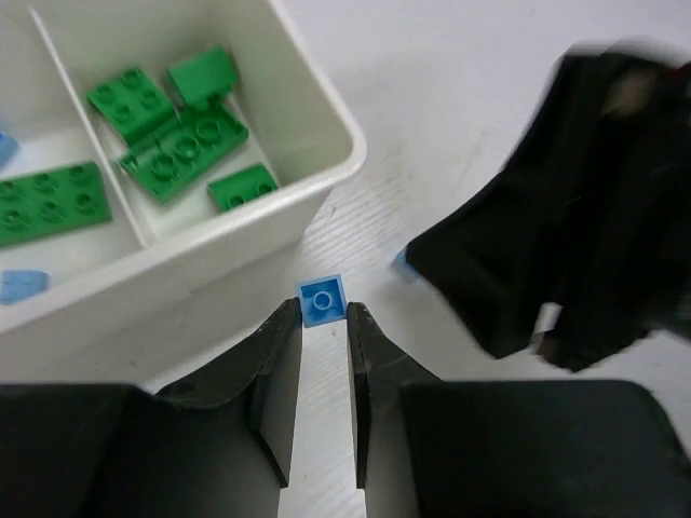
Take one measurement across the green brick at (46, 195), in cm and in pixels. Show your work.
True size ~ 3.2 cm
Opposite edges: (41, 171), (56, 233)
Size in pixels = sqrt((56 - 41)**2 + (233 - 171)**2) = 64 px
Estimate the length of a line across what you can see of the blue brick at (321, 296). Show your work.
True size ~ 1.6 cm
Opposite edges: (317, 278), (327, 322)
Size in pixels = sqrt((327 - 317)**2 + (322 - 278)**2) = 45 px
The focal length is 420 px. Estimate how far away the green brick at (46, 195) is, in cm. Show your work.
Depth = focal length * true size / size in pixels = 420 * 3.2 / 64 = 21.0 cm
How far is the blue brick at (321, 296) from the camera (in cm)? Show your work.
Depth = focal length * true size / size in pixels = 420 * 1.6 / 45 = 14.9 cm
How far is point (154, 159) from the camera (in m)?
0.221
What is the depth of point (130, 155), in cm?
21.9
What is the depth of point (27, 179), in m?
0.209
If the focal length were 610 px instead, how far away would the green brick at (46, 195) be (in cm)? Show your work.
Depth = focal length * true size / size in pixels = 610 * 3.2 / 64 = 30.5 cm
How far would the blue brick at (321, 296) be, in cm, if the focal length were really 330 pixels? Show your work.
Depth = focal length * true size / size in pixels = 330 * 1.6 / 45 = 11.7 cm
